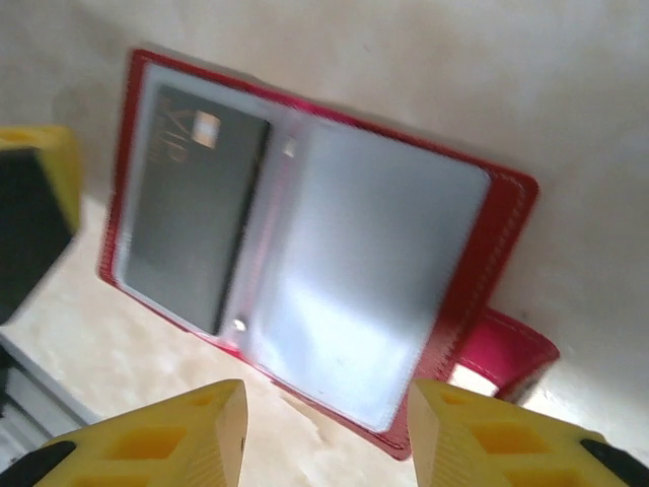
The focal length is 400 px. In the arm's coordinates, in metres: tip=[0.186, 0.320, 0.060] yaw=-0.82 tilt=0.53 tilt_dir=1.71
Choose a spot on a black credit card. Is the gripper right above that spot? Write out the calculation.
Black credit card: pixel (206, 146)
Where the gripper would land: (386, 332)
Error right in the picture ≈ -0.067 m
Error up in the picture ≈ 0.063 m
Picture right, in the arm's axes = (cos(yaw), sin(yaw)) = (cos(-0.82), sin(-0.82)) = (0.682, -0.731)
Picture up, in the arm's axes = (-sin(yaw), cos(yaw)) = (0.731, 0.682)
Move = error right × picture right + error up × picture up = -0.067 × (0.682, -0.731) + 0.063 × (0.731, 0.682) = (0.000, 0.092) m
New position = tip + move = (0.186, 0.320) + (0.000, 0.092) = (0.186, 0.412) m
Length of the move = √(0.000² + 0.092²) = 0.092 m
Lined up (within 0.02 m)? 0.092 ≥ 0.02, so no
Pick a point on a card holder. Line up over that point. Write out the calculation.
Card holder: pixel (375, 235)
Where the gripper would land: (386, 332)
Error right in the picture ≈ -0.004 m
Error up in the picture ≈ 0.034 m
Picture right, in the arm's axes = (cos(yaw), sin(yaw)) = (cos(-0.82), sin(-0.82)) = (0.682, -0.731)
Picture up, in the arm's axes = (-sin(yaw), cos(yaw)) = (0.731, 0.682)
Move = error right × picture right + error up × picture up = -0.004 × (0.682, -0.731) + 0.034 × (0.731, 0.682) = (0.022, 0.026) m
New position = tip + move = (0.186, 0.320) + (0.022, 0.026) = (0.208, 0.346) m
Length of the move = √(0.022² + 0.026²) = 0.034 m
Lined up before moving (within 0.02 m)? 0.034 ≥ 0.02, so no
